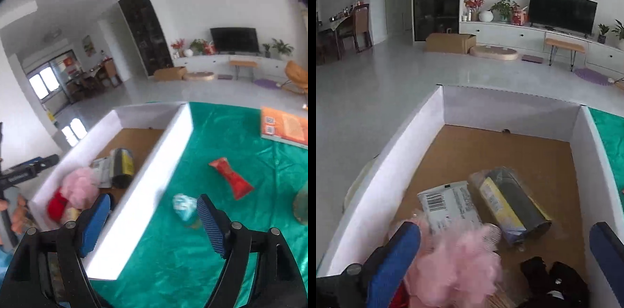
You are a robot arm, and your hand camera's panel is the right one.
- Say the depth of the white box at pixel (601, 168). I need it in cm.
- around 25.7 centimeters
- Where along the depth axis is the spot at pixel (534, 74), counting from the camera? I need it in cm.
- around 209.4 centimeters
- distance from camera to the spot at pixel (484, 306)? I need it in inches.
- around 6.9 inches
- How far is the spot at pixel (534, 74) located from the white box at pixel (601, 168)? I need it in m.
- around 2.091 meters
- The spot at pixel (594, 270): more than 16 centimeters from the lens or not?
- yes
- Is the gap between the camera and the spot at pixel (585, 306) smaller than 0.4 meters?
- yes
